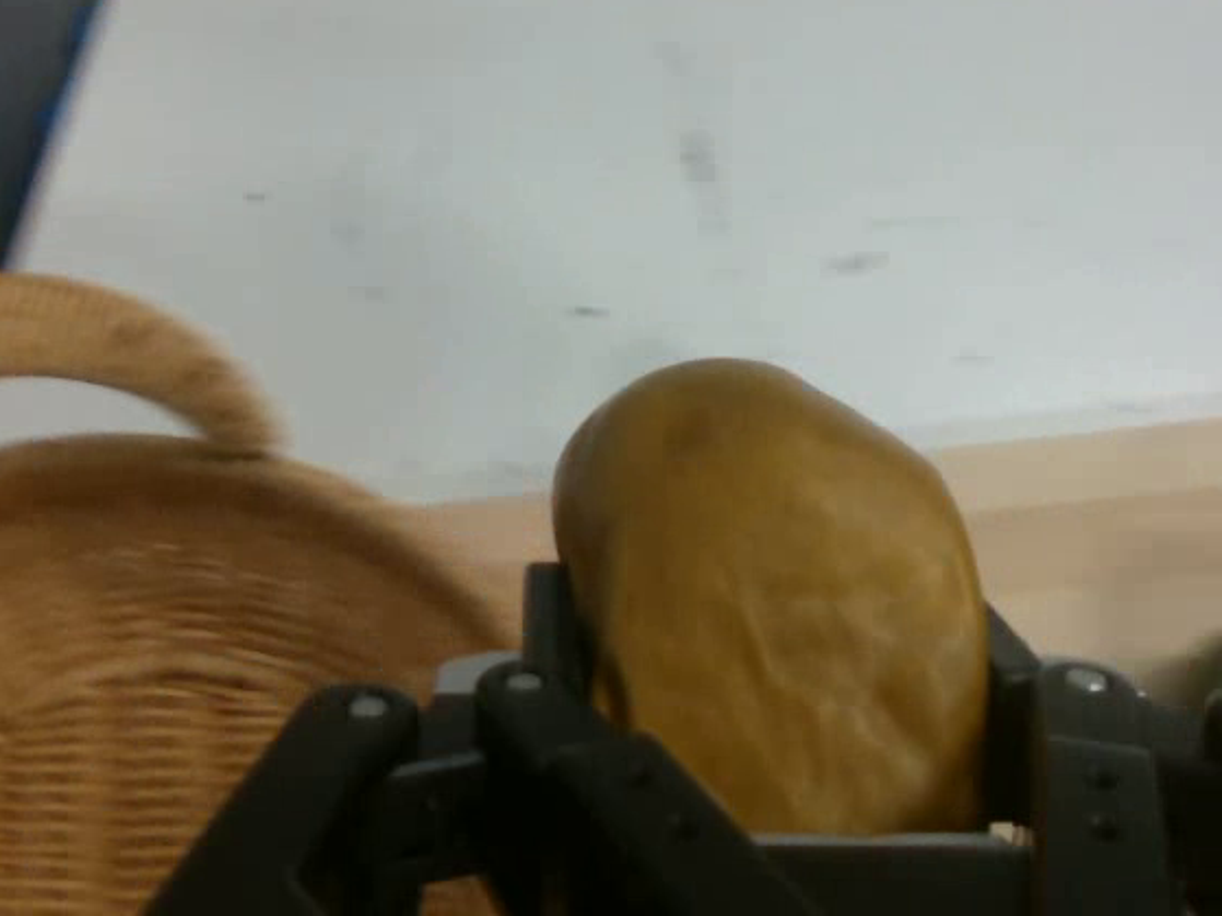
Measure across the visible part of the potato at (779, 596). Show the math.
True size ≈ 4.5 cm
Edge pixels: (578, 596), (984, 596)
Size in pixels = 984 − 578 = 406 px
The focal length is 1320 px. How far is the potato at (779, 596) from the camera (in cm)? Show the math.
Depth = focal length × true size / size in pixels = 1320 × 4.5 / 406 = 14.6 cm
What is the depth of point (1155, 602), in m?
0.362
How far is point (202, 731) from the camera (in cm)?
35.9
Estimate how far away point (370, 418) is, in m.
0.409
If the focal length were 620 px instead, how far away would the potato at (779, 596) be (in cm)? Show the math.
Depth = focal length × true size / size in pixels = 620 × 4.5 / 406 = 6.9 cm
